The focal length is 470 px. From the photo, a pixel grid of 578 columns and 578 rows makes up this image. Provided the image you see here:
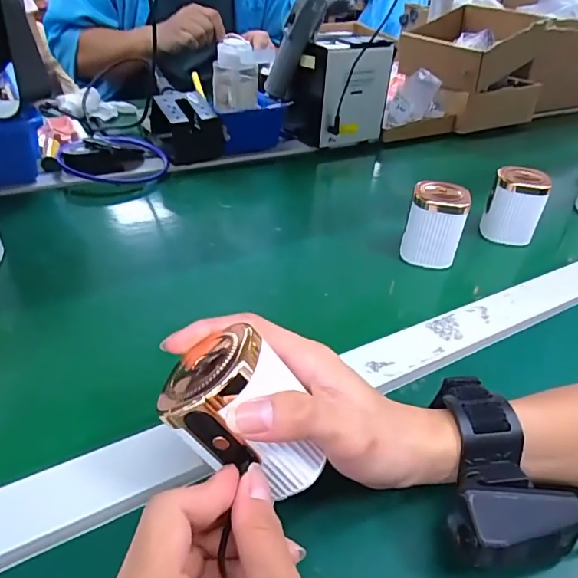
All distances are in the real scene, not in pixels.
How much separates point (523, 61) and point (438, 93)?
183 millimetres

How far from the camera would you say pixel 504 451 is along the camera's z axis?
0.25 meters

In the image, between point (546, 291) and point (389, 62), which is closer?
point (546, 291)

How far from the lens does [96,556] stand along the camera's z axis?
23.6 centimetres

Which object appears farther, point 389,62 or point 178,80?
point 178,80

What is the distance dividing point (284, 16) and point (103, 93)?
450mm

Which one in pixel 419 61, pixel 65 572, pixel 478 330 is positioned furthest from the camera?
pixel 419 61

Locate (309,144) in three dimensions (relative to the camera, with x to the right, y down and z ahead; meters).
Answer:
(0.033, -0.233, 0.754)

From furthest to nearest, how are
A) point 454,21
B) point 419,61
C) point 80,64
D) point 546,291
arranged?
1. point 80,64
2. point 454,21
3. point 419,61
4. point 546,291

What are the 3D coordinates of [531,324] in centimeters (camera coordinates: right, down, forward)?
(21.1, 3.1, 40.8)

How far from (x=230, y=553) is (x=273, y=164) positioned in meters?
0.57

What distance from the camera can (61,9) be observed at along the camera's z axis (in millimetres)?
951

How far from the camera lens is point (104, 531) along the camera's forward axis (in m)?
0.24

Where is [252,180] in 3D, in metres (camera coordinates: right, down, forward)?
(-0.050, -0.148, 0.638)

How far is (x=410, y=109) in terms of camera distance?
2.552 feet

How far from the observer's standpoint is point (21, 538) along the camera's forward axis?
0.778ft

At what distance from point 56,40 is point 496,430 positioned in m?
1.15

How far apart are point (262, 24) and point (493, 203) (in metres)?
0.81

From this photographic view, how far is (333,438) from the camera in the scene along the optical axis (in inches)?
8.08

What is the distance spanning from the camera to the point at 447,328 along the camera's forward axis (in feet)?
1.28

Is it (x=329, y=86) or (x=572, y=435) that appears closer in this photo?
(x=572, y=435)

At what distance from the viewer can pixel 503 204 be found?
1.668 ft

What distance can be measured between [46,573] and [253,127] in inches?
23.15
